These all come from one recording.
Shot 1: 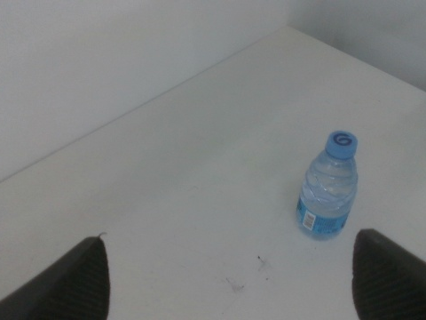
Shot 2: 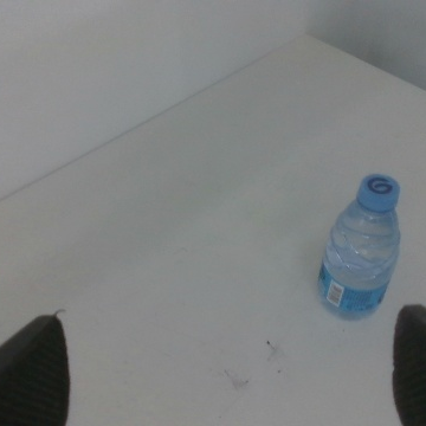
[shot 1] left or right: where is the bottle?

right

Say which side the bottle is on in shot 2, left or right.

right

